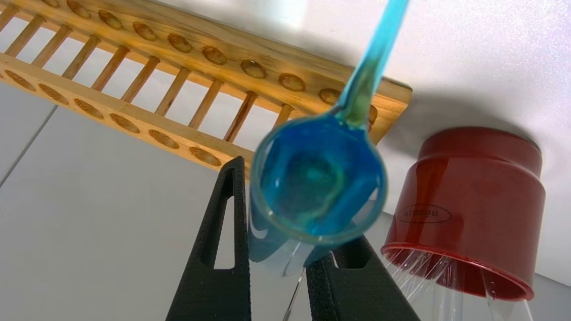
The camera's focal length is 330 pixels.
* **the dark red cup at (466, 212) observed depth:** 184 millimeters
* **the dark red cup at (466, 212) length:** 115 millimeters
